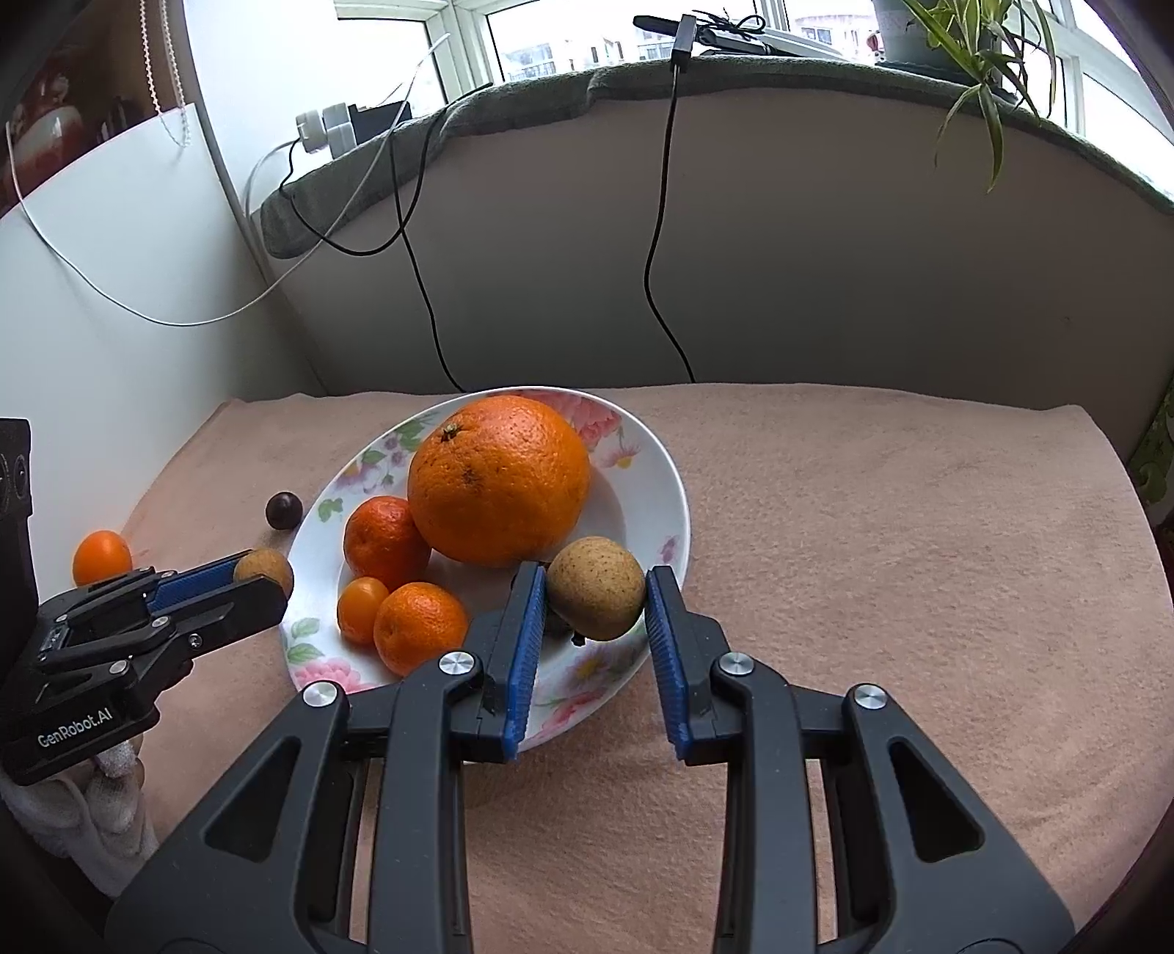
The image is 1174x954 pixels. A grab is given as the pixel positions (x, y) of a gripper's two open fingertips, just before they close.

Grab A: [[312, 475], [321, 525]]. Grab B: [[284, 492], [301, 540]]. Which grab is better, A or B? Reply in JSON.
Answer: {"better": "B", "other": "misses"}

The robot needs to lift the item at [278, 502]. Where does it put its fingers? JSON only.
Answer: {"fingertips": [[264, 536], [314, 499]]}

